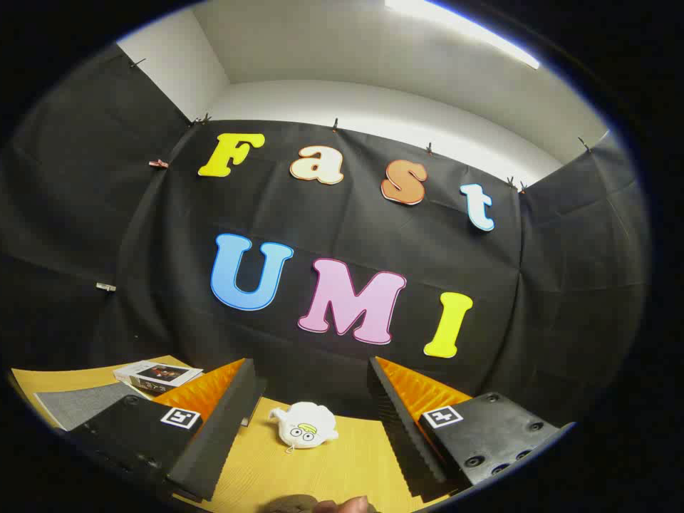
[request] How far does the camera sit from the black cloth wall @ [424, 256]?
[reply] 89.6 centimetres
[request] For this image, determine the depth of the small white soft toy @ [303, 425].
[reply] 41.8 centimetres
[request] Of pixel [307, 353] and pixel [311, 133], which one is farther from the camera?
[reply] pixel [311, 133]
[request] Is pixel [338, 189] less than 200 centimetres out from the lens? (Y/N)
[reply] Y
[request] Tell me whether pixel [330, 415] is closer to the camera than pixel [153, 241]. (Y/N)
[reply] Y
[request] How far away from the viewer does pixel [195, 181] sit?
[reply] 97.4 centimetres
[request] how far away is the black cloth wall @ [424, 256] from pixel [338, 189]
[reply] 47.7 centimetres
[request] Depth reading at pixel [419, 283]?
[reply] 86.9 centimetres
